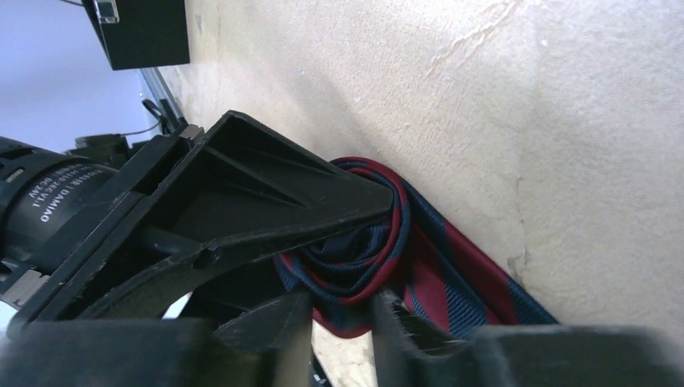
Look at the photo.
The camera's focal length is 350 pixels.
Prompt: what depth is the surface at <464, 43> at
Answer in millimetres.
Response: 117 mm.

Prompt: what depth is the surface at <80, 90> at
Answer in millimetres.
Response: 660 mm.

Prompt: what depth is the surface at <619, 231> at
Answer in millimetres.
Response: 96 mm.

Prompt: what depth is the surface at <394, 84> at
Answer in millimetres.
Response: 149 mm.

Prompt: what depth is the surface at <121, 220> at
Answer in millimetres.
Response: 114 mm.

Prompt: what depth is the surface at <31, 278> at
Answer in millimetres.
Response: 101 mm.

Prompt: I'd like the distance from the camera to the surface at <267, 277>. Answer in millimetres.
Response: 167 mm.

